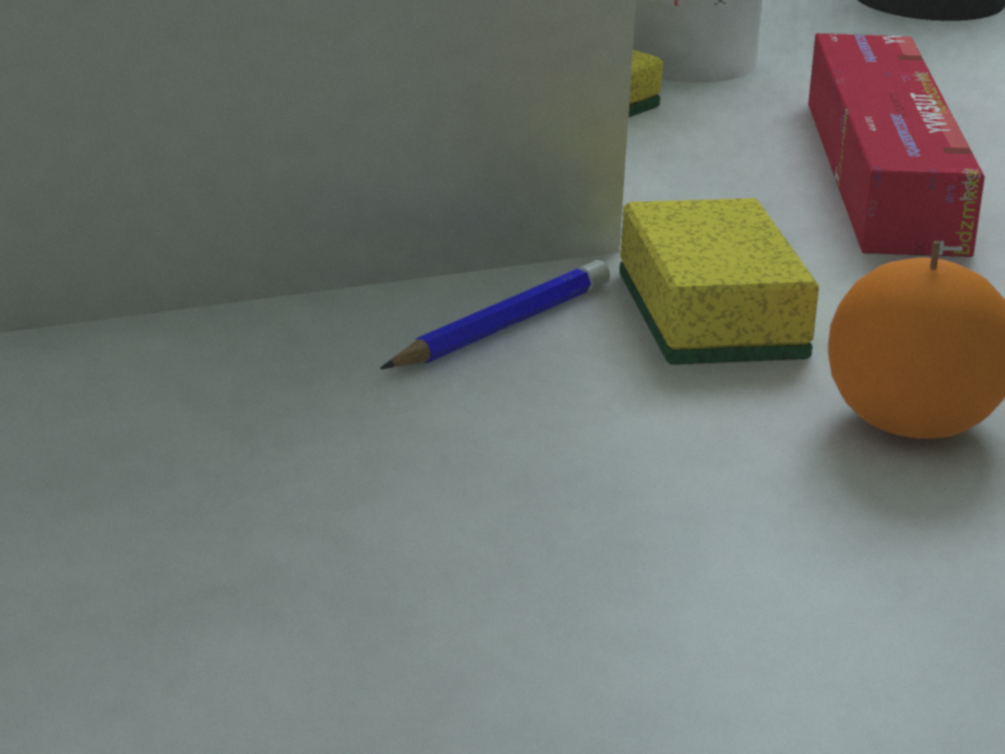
**How much distance lies between the surface at (518,91) and the pencil at (502,315), point to point? Answer in centimeters.**
Estimated: 9.5 centimeters.

**What's the depth of the sponge at (717,281) in this frame? Answer in centimeters.**
85.5 centimeters, roughly.

**Pick the farther one: the surface at (656,172) or the surface at (518,91).**
the surface at (656,172)

**Could you estimate how far the box at (894,146) is from the camera? Answer in centimeters.**
It's roughly 97.7 centimeters from the lens.

**What's the distance from my viewpoint to the pencil at (502,315)? Answer in centimeters.**
About 87.8 centimeters from the camera.

**Find the distance between the surface at (711,442) and the camera. Answer in centimeters.**
80.7 centimeters.

**closer to camera: the surface at (847,132) or the surface at (183,649)?**
I'd say the surface at (183,649).

**How far does the surface at (221,266) lie from the point of view of this shot? Answer in centimeters.**
The camera is 89.0 centimeters from the surface at (221,266).

